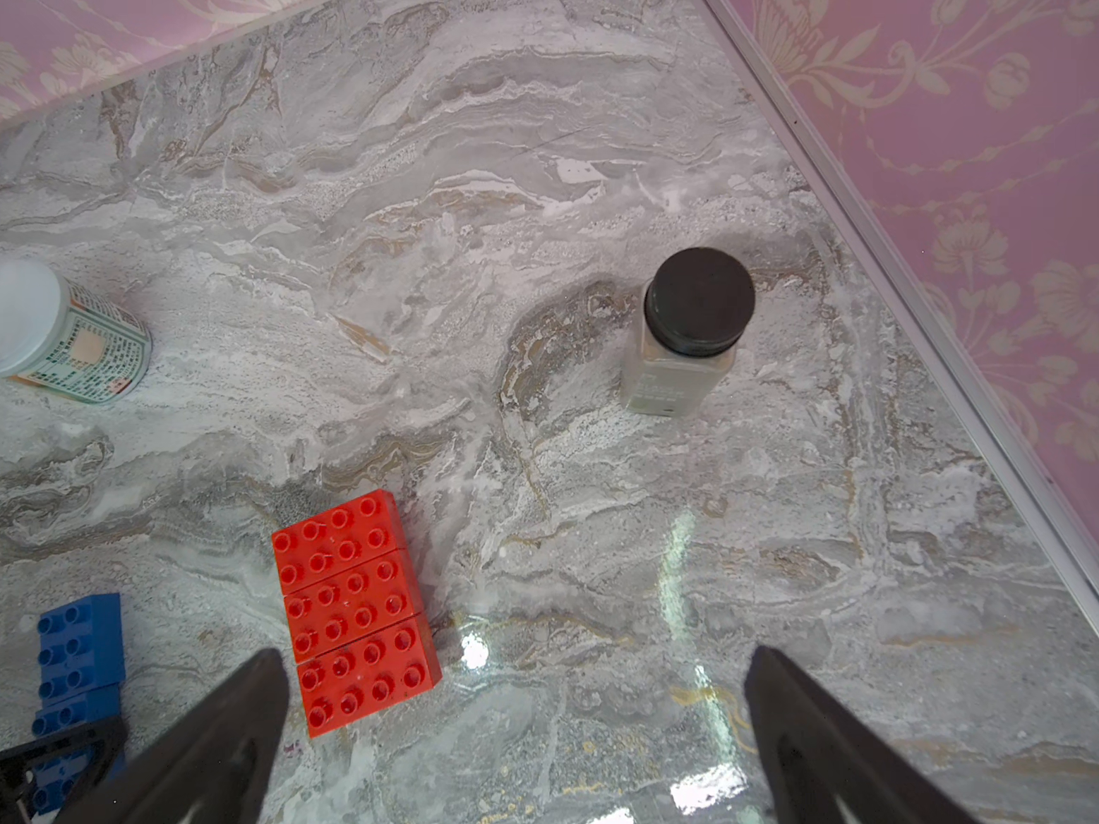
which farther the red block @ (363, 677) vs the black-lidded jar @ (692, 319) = the red block
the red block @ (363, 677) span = 6.8 cm
